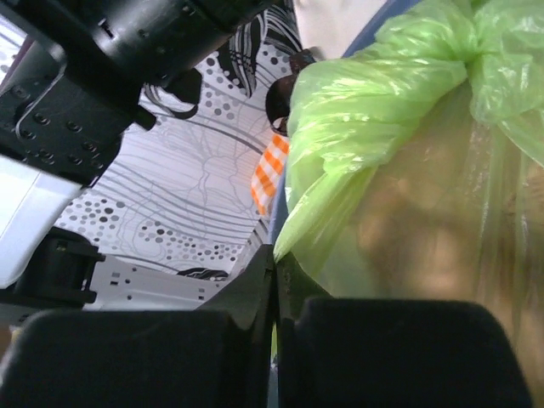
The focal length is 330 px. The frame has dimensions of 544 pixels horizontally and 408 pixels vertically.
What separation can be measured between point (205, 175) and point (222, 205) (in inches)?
3.40

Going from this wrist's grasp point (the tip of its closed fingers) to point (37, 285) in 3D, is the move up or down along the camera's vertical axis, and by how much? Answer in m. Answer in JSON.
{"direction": "down", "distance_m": 0.058}

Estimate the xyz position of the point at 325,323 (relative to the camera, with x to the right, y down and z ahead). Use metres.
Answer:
(0.005, 0.011, 0.033)

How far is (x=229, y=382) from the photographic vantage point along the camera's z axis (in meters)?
0.04

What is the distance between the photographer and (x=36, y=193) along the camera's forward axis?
0.656 ft

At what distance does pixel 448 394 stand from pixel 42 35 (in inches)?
7.35

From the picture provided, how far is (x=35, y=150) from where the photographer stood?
0.565 ft

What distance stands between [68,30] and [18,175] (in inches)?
3.57

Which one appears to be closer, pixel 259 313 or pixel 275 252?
pixel 259 313

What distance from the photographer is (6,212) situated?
212 mm

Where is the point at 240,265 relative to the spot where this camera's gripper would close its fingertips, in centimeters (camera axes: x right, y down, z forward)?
(-8.2, 12.6, 68.9)

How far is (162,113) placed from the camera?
0.64m

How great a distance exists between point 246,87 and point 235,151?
137mm

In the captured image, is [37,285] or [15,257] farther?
[37,285]

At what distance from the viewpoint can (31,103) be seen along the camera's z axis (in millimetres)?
158

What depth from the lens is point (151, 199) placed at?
71.1 centimetres

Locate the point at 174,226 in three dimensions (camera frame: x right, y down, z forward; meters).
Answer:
(-0.227, 0.041, 0.760)

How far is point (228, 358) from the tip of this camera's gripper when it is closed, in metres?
0.11

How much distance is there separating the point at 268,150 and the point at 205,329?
2.287 feet

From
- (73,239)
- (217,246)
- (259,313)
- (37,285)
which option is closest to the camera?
(259,313)

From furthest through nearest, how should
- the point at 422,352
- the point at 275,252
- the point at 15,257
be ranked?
the point at 15,257
the point at 275,252
the point at 422,352

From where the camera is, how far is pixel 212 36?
0.498ft

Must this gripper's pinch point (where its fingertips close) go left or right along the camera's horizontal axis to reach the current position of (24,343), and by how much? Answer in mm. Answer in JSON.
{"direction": "left", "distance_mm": 25}

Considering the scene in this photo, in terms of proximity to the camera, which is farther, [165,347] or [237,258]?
[237,258]

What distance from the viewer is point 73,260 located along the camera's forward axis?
362mm

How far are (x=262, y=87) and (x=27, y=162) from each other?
0.57 metres

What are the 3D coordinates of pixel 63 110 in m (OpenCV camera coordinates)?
(-0.101, -0.047, 0.157)
